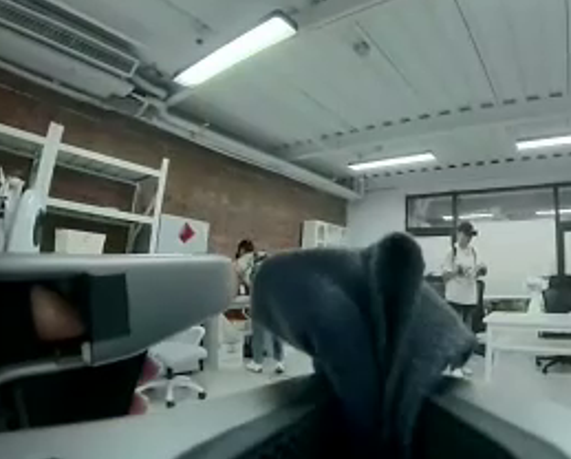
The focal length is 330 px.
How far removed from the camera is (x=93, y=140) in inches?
127.19

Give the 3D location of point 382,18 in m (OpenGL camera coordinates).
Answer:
(0.620, 1.503, -2.041)

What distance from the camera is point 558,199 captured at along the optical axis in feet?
11.97

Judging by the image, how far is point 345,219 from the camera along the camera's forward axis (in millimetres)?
5995

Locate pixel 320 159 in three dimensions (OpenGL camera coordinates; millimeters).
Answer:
(507, 1043, -4942)

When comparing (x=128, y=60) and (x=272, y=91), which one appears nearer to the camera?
(x=128, y=60)

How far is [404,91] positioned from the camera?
2.93m

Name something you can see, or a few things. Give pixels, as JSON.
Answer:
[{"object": "dark grey-blue cloth", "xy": [356, 316]}]

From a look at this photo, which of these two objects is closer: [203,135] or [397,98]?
[397,98]

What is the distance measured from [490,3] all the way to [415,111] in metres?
1.67

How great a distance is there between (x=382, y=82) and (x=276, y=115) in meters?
1.44

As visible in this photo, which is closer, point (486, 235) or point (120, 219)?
point (120, 219)

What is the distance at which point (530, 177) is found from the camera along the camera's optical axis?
391.1cm

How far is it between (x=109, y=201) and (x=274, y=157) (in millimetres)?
2060

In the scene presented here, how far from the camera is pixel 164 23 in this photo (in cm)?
242.6

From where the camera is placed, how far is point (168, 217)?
3.14 m

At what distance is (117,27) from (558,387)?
503.7cm

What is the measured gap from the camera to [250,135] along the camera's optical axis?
15.339 feet
